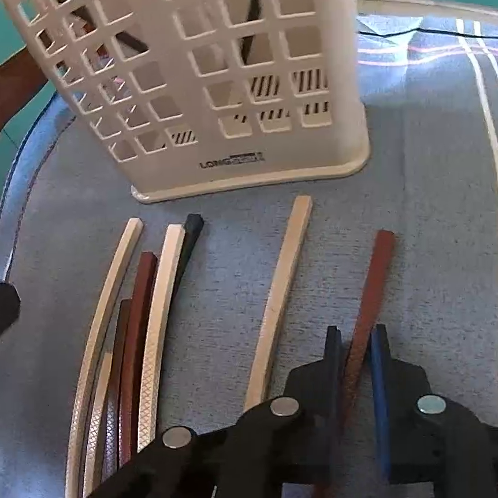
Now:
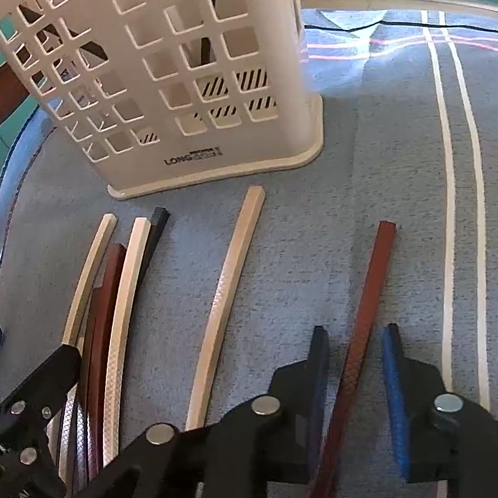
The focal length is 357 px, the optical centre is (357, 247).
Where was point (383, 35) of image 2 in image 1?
[421, 43]
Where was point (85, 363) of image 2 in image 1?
[114, 378]
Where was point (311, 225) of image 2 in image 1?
[365, 238]
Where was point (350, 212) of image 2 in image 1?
[405, 226]
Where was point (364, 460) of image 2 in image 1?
hidden
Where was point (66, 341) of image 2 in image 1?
[89, 355]
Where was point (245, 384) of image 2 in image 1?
hidden
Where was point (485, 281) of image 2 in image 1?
out of view
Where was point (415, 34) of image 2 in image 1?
[453, 44]
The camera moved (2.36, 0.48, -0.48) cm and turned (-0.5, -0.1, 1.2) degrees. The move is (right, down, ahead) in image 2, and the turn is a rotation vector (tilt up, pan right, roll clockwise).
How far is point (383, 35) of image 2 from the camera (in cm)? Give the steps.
In image 1: (421, 43)
Lens distortion: too large to triangulate
Depth by eye: about 22.3 cm
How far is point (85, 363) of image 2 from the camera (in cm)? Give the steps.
In image 1: (114, 378)
Lens distortion: too large to triangulate
Depth by eye: about 12.3 cm
